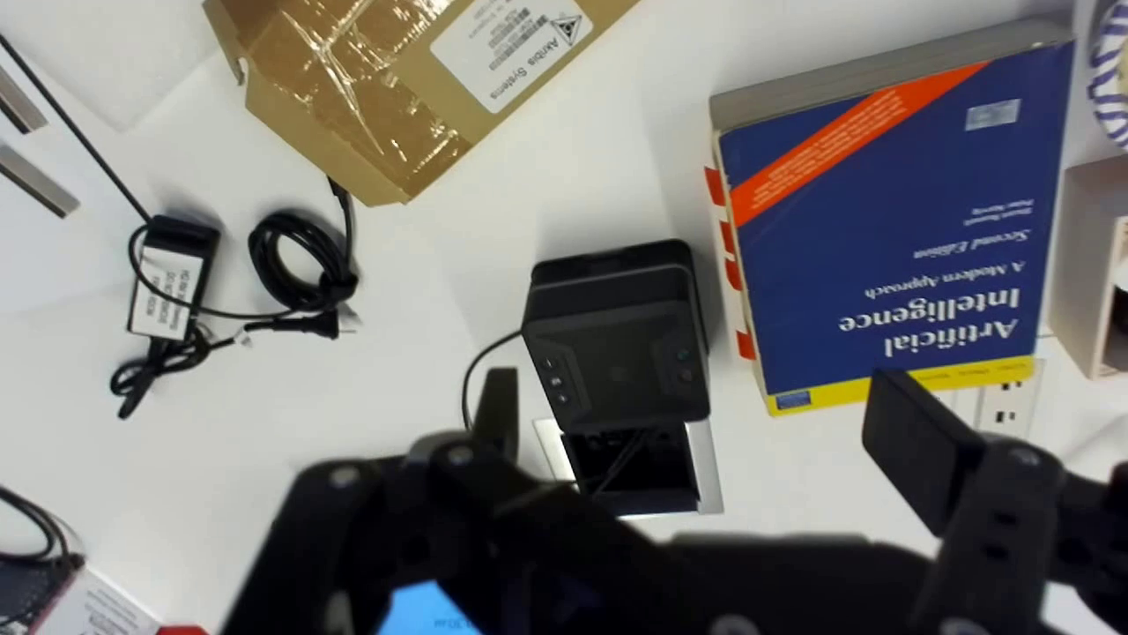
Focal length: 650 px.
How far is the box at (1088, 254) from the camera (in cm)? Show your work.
Physical span: about 14.4 cm
Opposite edges: (1088, 164), (1088, 377)
Span in the image = 377 - 164 = 213 px
Distance = focal length * physical span / span in the image = 650 * 14.4 / 213 = 43.9 cm
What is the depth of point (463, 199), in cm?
46.9
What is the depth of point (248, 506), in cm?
75.4
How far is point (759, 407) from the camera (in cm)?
56.9
